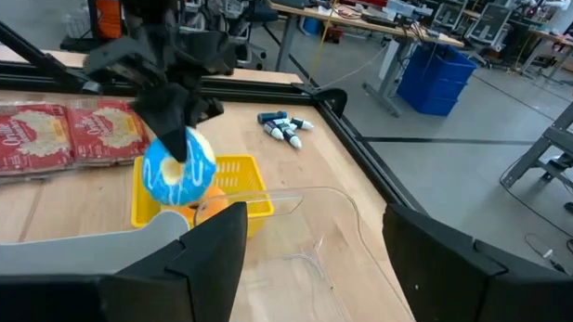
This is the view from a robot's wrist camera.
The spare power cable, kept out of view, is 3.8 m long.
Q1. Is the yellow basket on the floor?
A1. No, it's on the table.

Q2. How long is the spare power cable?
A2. 3.8 m

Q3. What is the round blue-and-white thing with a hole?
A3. A toy doughnut

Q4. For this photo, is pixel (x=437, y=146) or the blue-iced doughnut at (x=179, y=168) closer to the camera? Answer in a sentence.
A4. Out of pixel (x=437, y=146) and the blue-iced doughnut at (x=179, y=168), closest to the camera is the blue-iced doughnut at (x=179, y=168).

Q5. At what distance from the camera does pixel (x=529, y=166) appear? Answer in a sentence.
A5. Pixel (x=529, y=166) is at a depth of 2.209 meters.

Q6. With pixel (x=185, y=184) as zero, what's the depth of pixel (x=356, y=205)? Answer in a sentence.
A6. The depth gap between pixel (x=185, y=184) and the farther pixel (x=356, y=205) is 0.170 meters.

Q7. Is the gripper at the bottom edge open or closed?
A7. The gripper is open.

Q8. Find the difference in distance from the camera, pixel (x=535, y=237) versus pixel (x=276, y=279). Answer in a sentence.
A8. The depth gap between pixel (x=276, y=279) and the farther pixel (x=535, y=237) is 1.578 meters.

